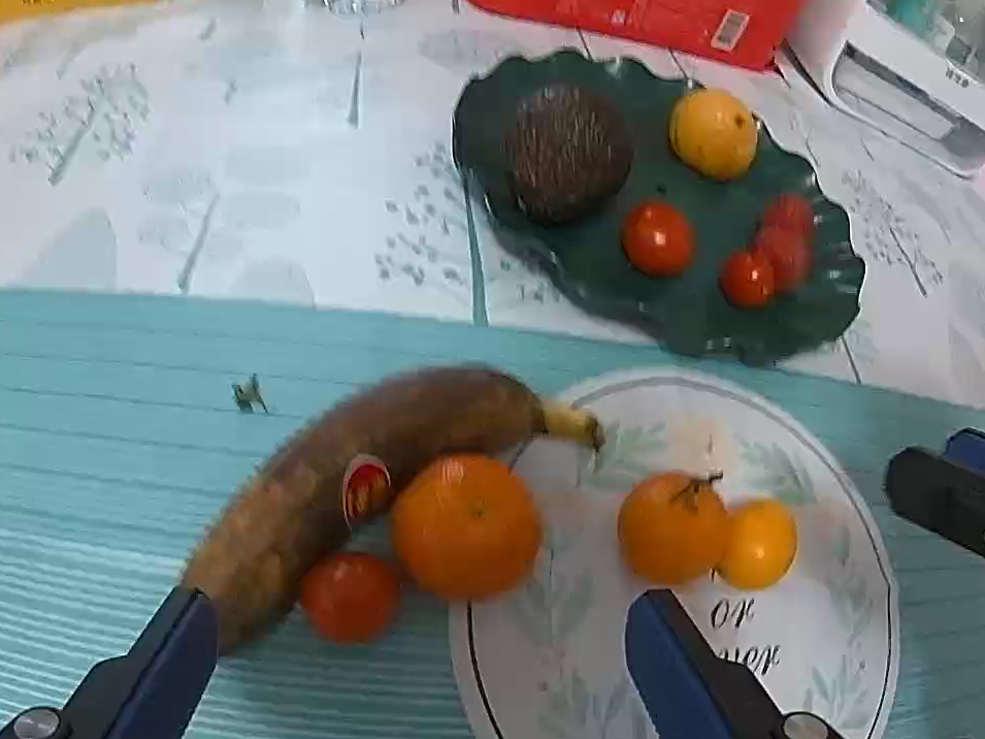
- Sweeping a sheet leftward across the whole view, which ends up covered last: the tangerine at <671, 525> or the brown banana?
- the brown banana
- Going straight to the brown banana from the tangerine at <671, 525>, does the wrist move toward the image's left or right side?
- left
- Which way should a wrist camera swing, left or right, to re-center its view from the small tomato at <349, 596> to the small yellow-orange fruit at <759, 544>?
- right
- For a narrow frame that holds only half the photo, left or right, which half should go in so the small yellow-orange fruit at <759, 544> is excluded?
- left
